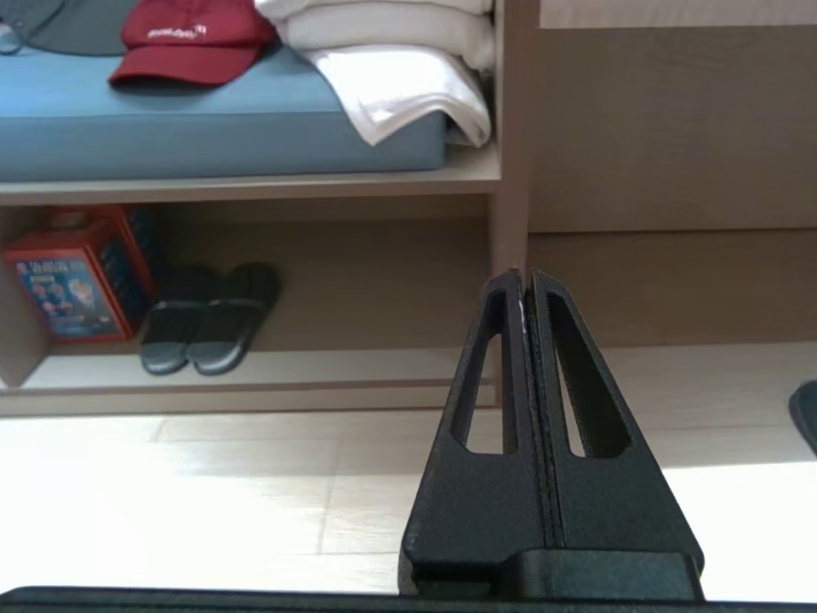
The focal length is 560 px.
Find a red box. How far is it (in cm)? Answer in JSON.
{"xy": [70, 258], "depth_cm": 86.6}
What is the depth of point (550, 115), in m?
1.145
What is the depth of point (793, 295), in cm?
115.3
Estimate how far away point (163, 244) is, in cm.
115.1
